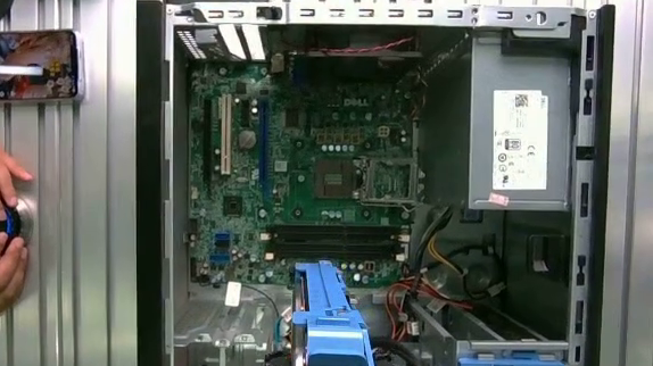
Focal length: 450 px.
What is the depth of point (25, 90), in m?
0.50
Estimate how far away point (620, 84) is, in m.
0.51
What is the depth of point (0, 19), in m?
0.51
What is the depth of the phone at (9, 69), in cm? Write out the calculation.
Physical size ≈ 7.7 cm
Edge pixels: (8, 31), (11, 101)
Size in the image = √((11 − 8)² + (101 − 31)²) = 70 px
Depth = focal length × physical size ÷ size in the image = 450 × 7.7 ÷ 70 = 49.5 cm
